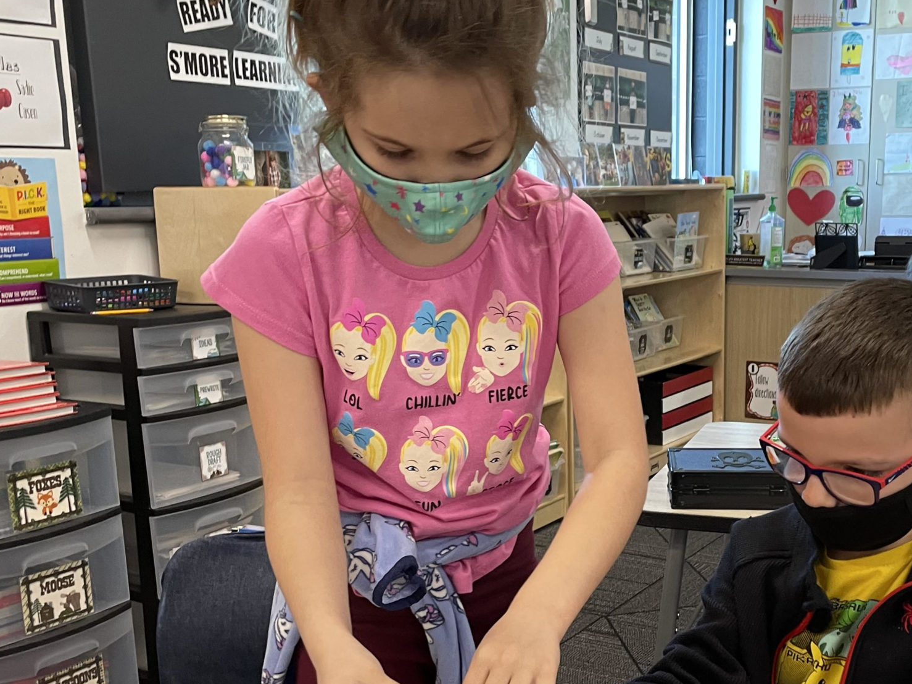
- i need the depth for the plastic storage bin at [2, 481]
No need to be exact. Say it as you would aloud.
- Two hundred twenty-one centimetres.
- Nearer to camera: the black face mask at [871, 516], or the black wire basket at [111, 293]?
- The black face mask.
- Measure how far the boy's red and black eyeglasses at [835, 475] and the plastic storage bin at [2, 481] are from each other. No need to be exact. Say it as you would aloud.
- One hundred forty-eight centimetres.
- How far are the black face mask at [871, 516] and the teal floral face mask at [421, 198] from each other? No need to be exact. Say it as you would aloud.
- Forty-three centimetres.
